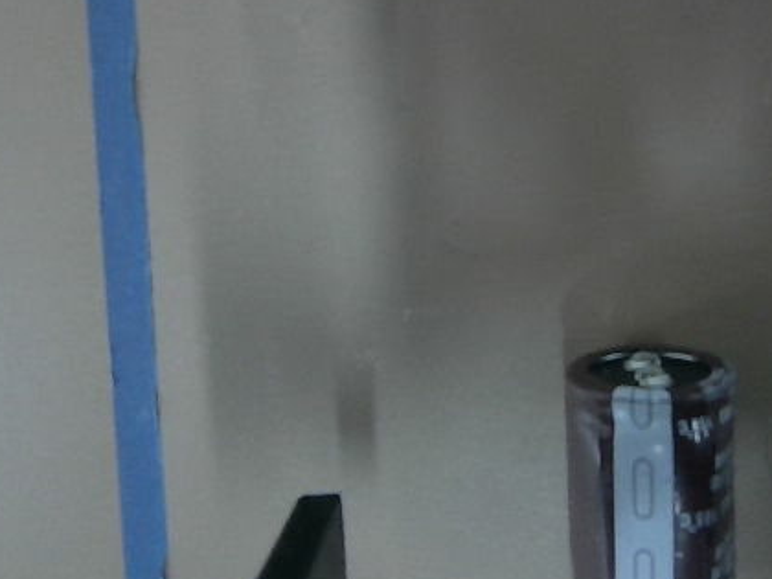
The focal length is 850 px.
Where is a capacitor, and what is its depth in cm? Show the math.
Position in the image: (647, 410)
Edges: (570, 499), (732, 499)
Size in pixels = 732 − 570 = 162 px
Real size ≈ 2.8 cm
Distance = focal length × real size / size in pixels = 850 × 2.8 / 162 = 14.7 cm
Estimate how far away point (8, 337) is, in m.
0.18
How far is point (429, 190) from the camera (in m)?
0.17
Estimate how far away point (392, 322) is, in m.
0.17
